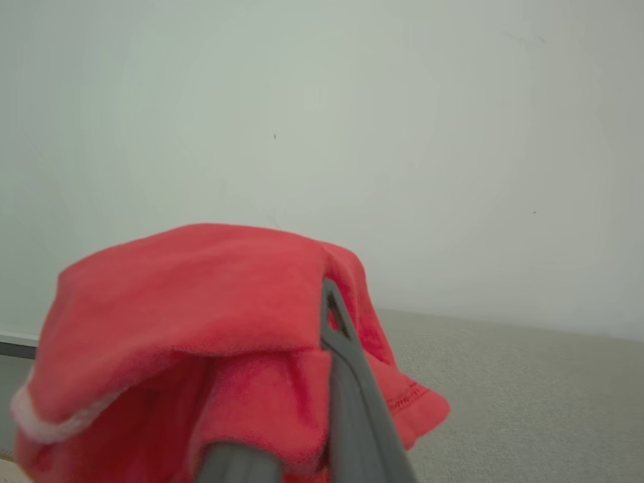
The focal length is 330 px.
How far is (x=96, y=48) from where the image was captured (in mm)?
551

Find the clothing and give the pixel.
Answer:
(186,322)

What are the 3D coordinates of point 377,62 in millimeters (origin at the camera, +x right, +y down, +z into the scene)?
(93, -305, 577)

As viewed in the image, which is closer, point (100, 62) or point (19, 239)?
point (100, 62)

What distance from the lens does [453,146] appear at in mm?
624

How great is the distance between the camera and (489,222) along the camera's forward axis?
2.201ft

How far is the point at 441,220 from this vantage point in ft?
2.18

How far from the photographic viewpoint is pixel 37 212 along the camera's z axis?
62.3cm

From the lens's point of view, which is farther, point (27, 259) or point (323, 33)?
point (27, 259)

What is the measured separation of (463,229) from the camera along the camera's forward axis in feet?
2.21

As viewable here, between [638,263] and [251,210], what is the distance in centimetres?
84.8

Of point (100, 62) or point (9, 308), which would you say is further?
point (9, 308)

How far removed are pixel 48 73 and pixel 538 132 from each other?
34.86 inches

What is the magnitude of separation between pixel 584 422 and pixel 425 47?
1.960 feet

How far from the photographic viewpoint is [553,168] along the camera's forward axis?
641 millimetres

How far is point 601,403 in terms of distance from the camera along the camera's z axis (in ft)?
1.31

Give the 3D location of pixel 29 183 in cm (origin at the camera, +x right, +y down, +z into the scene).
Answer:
(-56.6, -11.4, 60.6)

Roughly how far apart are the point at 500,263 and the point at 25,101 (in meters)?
0.97
